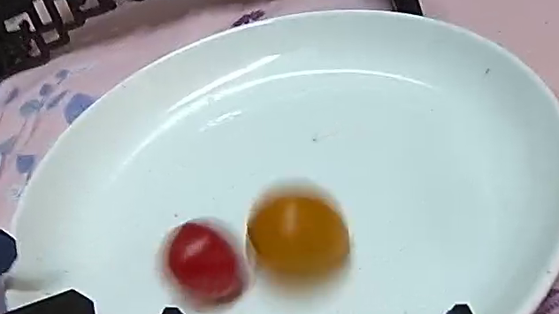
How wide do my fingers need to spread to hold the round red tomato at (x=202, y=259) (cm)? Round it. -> 4
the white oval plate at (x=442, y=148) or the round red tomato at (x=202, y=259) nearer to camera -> round red tomato
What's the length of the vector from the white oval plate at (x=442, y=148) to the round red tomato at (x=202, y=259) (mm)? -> 123
